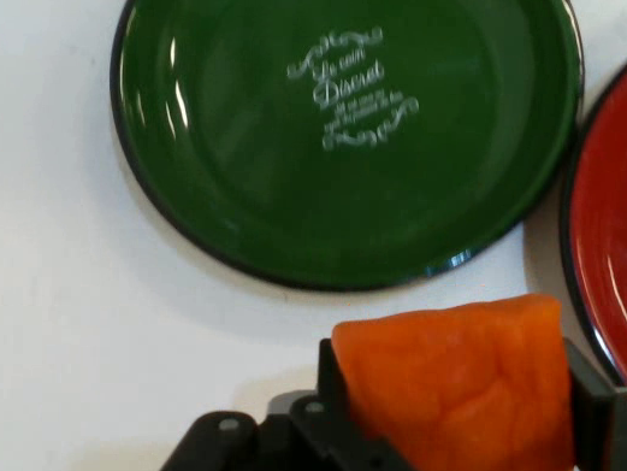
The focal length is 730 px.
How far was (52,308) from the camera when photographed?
356 millimetres

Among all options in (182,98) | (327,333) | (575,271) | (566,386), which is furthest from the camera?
(182,98)

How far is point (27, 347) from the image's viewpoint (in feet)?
1.155

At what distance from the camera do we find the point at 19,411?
1.130 ft

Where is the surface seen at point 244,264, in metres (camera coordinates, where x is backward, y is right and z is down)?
(-0.331, -0.031, 0.013)

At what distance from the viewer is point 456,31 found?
14.90 inches

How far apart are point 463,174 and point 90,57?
0.671 feet

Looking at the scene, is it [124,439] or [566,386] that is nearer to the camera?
[566,386]

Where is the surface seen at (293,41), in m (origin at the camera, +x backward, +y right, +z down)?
(-0.384, -0.011, -0.102)

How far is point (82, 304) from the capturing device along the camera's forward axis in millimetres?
356

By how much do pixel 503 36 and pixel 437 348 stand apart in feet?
0.847

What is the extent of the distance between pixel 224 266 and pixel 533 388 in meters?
0.226

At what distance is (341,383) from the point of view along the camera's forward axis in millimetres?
152

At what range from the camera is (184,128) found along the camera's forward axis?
14.61 inches

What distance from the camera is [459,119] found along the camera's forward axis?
368 millimetres

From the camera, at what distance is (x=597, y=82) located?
14.70 inches

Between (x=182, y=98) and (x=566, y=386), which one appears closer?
(x=566, y=386)

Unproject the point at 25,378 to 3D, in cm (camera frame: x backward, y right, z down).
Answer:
(-34.8, -13.7, 6.8)

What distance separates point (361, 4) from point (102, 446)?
25.7 centimetres

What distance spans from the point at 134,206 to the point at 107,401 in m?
0.096

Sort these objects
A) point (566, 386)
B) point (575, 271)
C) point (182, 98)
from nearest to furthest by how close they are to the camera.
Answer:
point (566, 386) < point (575, 271) < point (182, 98)

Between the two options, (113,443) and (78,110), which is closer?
(113,443)

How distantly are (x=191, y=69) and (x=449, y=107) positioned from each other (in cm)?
13.4
